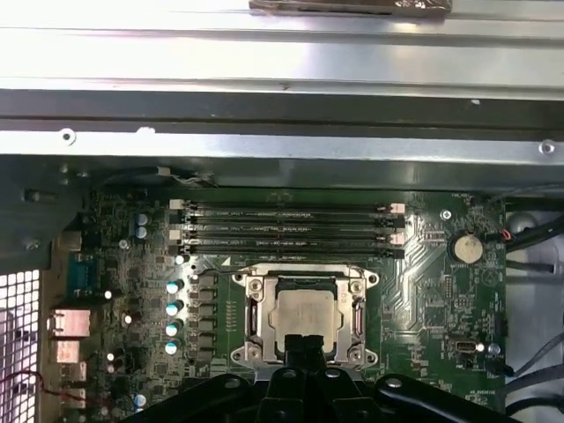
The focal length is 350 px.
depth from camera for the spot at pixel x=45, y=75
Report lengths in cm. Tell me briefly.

From the viewpoint of this photo, the spot at pixel x=45, y=75 is 27 cm away.

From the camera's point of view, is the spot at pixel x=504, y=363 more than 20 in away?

No

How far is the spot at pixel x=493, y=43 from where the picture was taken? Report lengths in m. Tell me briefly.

The depth of the spot at pixel x=493, y=43 is 0.28 m.

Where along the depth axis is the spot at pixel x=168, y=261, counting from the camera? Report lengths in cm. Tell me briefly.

The depth of the spot at pixel x=168, y=261 is 24 cm.

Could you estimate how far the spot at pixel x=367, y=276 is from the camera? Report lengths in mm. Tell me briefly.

The spot at pixel x=367, y=276 sits 245 mm from the camera.

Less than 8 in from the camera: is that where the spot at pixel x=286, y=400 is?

Yes

